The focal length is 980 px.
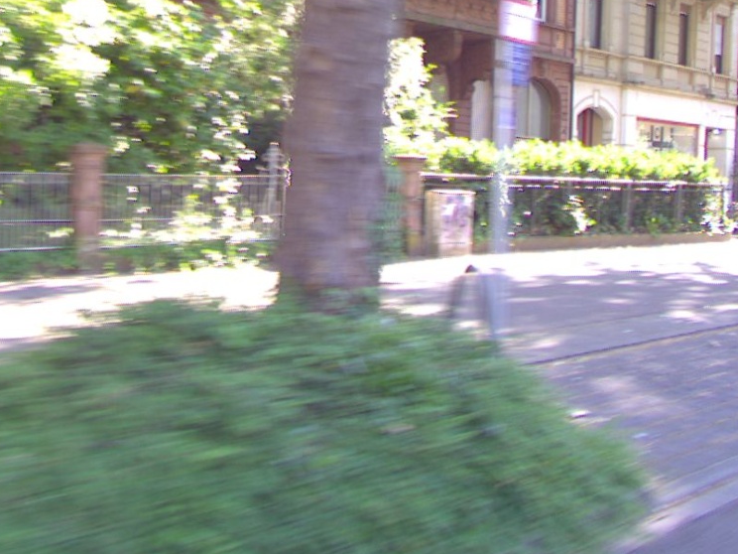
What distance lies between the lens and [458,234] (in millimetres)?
15739

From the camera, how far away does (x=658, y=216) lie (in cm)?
2150

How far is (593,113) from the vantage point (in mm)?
32897

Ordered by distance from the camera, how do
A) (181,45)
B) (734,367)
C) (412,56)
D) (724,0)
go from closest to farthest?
1. (734,367)
2. (181,45)
3. (412,56)
4. (724,0)

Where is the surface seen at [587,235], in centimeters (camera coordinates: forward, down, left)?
(1927, -77, -401)

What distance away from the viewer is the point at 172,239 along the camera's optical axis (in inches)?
470

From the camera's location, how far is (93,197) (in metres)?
12.1

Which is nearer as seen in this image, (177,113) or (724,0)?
(177,113)

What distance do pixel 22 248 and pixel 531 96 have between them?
2131 centimetres

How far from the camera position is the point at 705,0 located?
3597 centimetres

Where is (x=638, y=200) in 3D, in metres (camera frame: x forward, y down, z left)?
(21.33, -1.57, -5.44)

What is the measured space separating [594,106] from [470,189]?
18.4 meters

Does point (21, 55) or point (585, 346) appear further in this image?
point (21, 55)

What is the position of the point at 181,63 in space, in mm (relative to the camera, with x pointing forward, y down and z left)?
(12408, -2658, 2433)

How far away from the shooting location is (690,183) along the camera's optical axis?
23.2 metres

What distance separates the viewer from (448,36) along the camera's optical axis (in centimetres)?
2377

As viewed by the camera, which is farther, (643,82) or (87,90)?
(643,82)

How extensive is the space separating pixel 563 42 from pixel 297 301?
26.8 m

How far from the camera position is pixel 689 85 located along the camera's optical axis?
116 feet

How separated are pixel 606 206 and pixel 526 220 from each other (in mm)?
2902

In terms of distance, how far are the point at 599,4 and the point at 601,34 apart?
1.13m

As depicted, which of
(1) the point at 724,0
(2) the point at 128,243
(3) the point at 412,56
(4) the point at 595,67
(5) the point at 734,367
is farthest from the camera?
(1) the point at 724,0

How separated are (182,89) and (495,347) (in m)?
6.06
